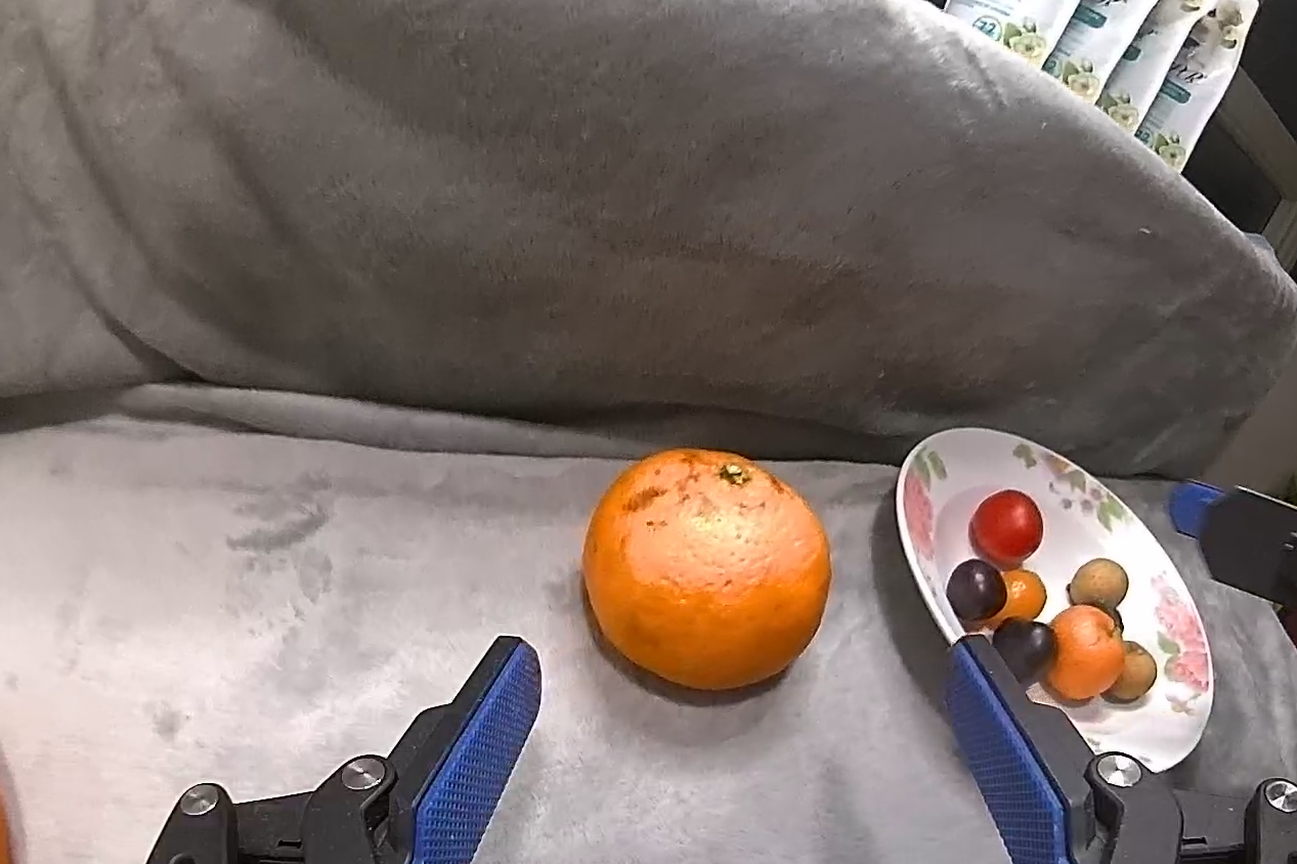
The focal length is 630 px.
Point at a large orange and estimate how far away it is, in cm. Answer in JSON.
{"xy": [706, 560], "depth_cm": 15.6}
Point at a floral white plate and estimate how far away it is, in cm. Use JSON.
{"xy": [957, 467], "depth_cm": 27.6}
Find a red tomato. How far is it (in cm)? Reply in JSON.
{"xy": [1008, 527], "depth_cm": 25.5}
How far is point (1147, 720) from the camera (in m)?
0.207
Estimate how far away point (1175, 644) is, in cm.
23.9
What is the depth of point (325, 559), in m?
0.162
